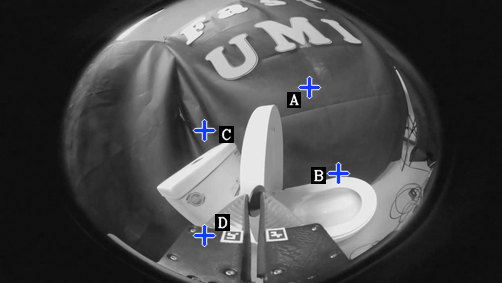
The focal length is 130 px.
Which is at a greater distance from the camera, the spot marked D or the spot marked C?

spot marked C

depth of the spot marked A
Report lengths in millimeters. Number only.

547

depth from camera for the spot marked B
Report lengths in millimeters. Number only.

670

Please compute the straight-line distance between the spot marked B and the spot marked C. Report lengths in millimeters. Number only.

894

